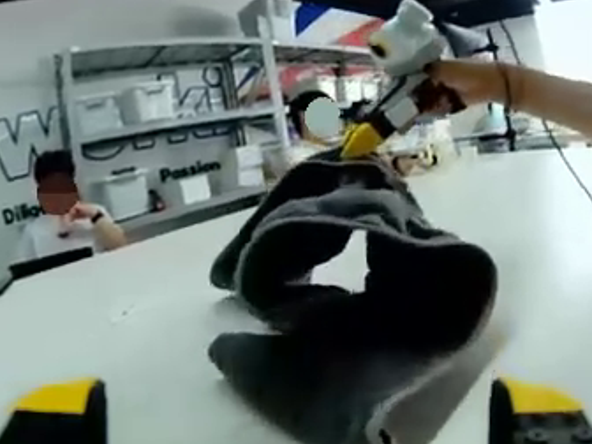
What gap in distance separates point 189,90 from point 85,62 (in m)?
1.217

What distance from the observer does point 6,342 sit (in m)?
0.435

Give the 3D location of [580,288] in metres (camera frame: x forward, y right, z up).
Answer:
(0.302, 0.297, -0.072)

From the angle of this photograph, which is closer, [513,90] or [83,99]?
[513,90]

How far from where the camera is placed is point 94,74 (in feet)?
8.179

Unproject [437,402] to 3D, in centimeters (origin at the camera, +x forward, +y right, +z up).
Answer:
(22.2, 9.7, -12.6)

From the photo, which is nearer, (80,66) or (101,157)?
(80,66)

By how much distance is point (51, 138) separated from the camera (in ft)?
7.757

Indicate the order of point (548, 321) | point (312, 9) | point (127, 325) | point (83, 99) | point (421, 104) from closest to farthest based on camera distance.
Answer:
point (548, 321)
point (421, 104)
point (127, 325)
point (83, 99)
point (312, 9)

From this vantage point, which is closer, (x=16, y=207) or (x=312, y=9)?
(x=16, y=207)

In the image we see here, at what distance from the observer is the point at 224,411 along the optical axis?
260 mm

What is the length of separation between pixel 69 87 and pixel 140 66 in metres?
0.942

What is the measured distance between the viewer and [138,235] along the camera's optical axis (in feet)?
7.637

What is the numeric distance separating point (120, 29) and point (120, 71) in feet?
1.460

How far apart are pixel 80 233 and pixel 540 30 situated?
6264 mm

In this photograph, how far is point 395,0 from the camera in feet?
14.744

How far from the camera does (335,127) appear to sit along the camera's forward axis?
77.72 inches

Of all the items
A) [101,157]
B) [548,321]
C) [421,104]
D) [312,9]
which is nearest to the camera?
[548,321]

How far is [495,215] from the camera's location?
2.052 feet

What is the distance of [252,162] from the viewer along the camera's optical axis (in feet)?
9.722

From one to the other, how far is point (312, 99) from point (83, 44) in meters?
2.102

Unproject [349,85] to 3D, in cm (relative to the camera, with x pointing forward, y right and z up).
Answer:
(404.4, 60.7, 157.0)

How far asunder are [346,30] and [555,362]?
17.400 ft
